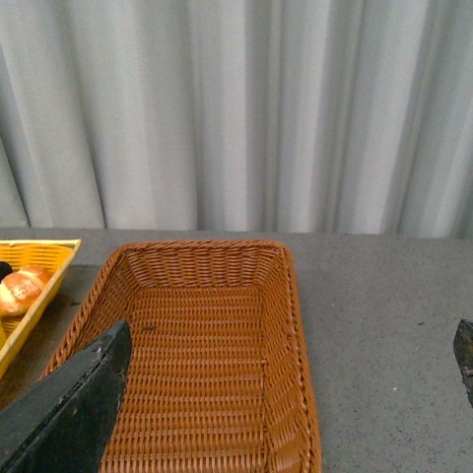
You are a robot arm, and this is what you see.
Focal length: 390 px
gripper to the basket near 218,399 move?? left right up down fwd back Relative to the jaws and in their own frame, the basket near 218,399 is 4.4 centimetres left, 27.3 centimetres down and 19.1 centimetres forward.
